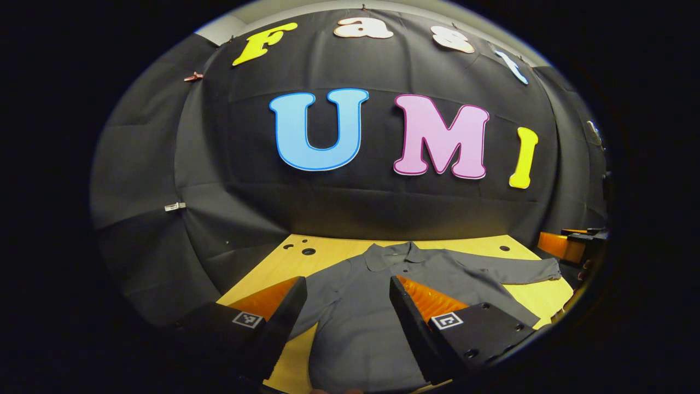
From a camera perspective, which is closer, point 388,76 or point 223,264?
point 388,76

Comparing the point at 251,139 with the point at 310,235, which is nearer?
the point at 251,139

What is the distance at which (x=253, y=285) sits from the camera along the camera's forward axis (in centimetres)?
39.5

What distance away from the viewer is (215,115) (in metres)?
0.498

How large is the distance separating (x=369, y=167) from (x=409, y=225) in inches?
11.75

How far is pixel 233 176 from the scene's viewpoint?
607mm

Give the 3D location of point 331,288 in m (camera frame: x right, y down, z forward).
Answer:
(-0.049, 0.267, 0.411)

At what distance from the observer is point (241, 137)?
1.751 feet

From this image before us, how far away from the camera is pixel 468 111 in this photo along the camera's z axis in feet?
1.391

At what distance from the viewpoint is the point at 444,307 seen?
82mm

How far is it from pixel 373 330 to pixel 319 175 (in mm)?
528

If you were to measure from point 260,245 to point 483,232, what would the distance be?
100.0 cm

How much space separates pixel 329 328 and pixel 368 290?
167mm

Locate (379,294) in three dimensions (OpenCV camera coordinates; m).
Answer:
(0.078, 0.276, 0.387)

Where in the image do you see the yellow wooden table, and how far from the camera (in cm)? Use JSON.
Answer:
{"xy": [327, 251], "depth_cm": 61.7}

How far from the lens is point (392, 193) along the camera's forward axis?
0.580 metres

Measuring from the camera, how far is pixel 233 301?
306mm

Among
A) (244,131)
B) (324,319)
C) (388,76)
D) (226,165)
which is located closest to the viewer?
(324,319)
